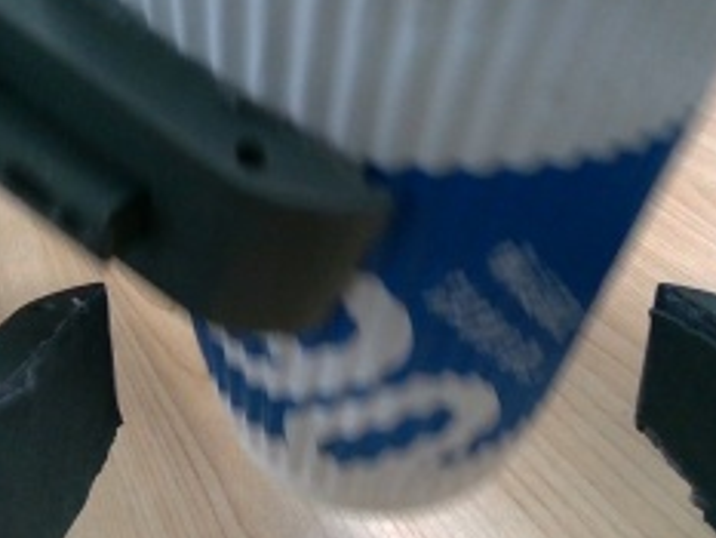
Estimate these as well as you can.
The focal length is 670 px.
the spot at pixel x=570, y=401 or the spot at pixel x=692, y=358 in front ... The spot at pixel x=692, y=358.
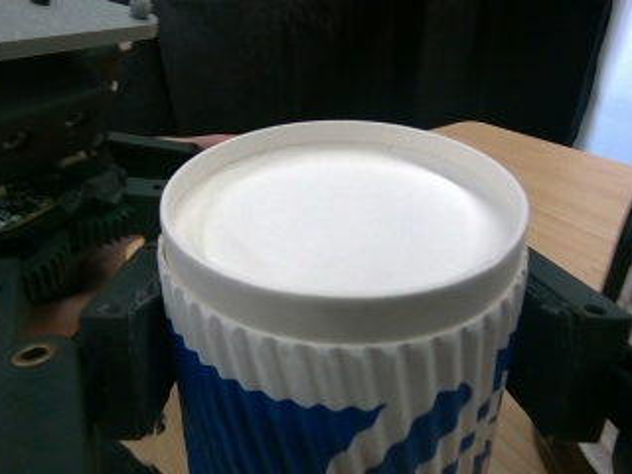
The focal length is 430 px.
the spot at pixel x=474, y=139 or the spot at pixel x=315, y=22 in front ... The spot at pixel x=474, y=139.
